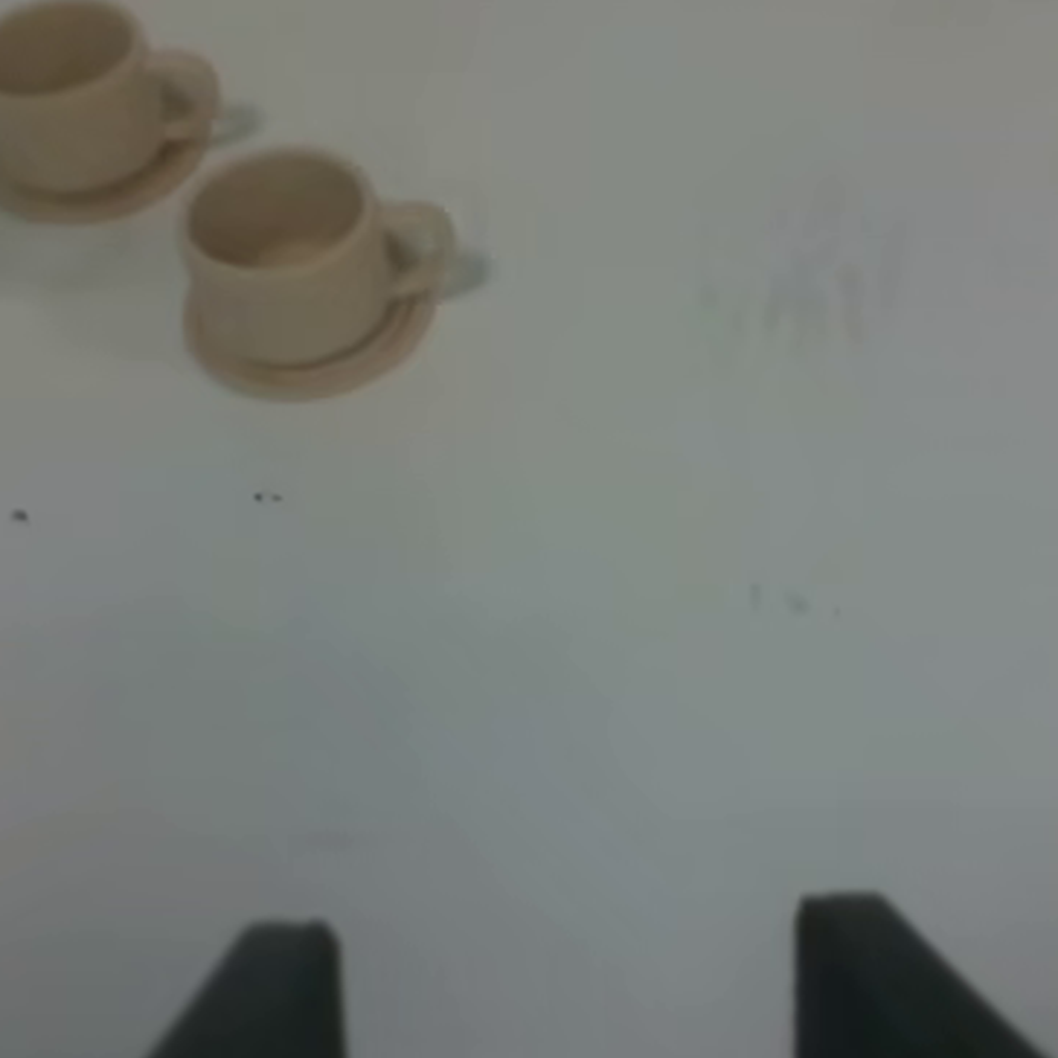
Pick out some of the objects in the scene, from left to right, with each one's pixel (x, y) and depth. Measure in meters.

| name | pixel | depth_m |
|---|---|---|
| beige cup | [292, 257] | 0.520 |
| beige saucer | [408, 321] | 0.521 |

